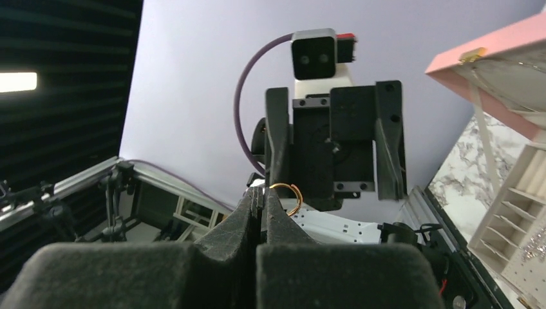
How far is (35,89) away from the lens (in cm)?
200.4

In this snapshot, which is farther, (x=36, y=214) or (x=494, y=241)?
(x=36, y=214)

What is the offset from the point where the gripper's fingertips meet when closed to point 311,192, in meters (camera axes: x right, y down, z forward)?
(0.037, 0.013, 0.096)

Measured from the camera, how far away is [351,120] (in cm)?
24.5

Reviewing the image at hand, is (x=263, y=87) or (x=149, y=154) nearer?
(x=263, y=87)

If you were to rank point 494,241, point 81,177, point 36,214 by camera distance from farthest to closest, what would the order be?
1. point 81,177
2. point 36,214
3. point 494,241

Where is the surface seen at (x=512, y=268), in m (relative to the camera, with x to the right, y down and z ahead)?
(0.282, 0.133, 0.326)

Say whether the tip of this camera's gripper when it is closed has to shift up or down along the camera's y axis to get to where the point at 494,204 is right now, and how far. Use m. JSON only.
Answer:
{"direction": "down", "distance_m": 0.048}

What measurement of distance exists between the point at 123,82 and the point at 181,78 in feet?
7.59

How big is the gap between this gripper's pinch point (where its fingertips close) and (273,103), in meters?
0.12

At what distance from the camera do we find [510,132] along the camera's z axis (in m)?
0.52

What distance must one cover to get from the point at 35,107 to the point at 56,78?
26.3 centimetres

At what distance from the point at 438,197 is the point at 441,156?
13.6 cm

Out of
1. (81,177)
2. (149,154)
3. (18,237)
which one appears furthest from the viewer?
(18,237)

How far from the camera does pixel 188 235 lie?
9.897 feet

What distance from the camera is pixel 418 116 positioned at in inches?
28.71

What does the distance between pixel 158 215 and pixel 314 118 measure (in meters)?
3.24

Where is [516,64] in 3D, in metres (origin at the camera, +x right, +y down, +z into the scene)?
(0.225, -0.086, 0.256)

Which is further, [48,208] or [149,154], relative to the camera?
[149,154]

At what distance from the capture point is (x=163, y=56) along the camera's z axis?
81.9cm

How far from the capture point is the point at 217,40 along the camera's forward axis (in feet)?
2.53

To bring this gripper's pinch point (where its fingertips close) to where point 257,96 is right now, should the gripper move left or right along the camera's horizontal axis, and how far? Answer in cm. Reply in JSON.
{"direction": "left", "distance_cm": 4.2}

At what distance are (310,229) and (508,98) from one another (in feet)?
1.26

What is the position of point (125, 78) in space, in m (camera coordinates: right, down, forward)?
(-1.472, -0.770, 2.734)

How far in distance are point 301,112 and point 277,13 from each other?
55.8 cm

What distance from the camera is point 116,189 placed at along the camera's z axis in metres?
0.87

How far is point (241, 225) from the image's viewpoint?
0.09 m
